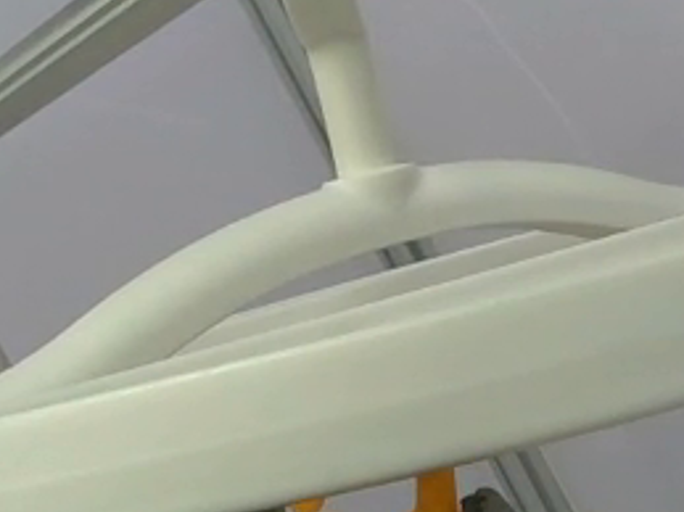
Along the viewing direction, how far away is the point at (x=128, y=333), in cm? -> About 17.6 centimeters.
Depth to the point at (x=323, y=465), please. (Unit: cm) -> About 11.4 centimeters.
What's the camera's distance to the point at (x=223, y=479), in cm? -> About 11.4 centimeters.
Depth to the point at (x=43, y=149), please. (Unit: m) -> About 0.730 meters.
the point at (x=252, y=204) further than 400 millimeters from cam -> Yes.
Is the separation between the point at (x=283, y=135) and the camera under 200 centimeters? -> Yes.
